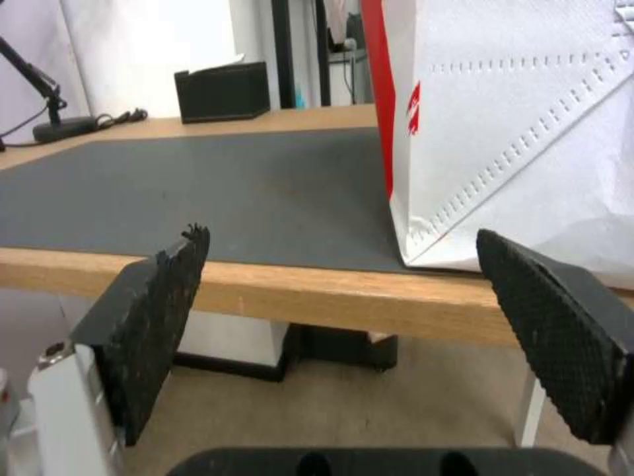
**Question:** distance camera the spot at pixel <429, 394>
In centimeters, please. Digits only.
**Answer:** 111.6

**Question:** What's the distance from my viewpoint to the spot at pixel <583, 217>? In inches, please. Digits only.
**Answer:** 7.4

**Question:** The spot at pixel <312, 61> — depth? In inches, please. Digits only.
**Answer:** 60.5

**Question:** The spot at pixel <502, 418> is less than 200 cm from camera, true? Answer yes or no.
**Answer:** yes

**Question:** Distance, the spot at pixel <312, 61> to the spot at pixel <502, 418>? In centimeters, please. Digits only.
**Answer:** 133.5

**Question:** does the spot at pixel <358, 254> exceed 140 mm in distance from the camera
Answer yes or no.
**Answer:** yes

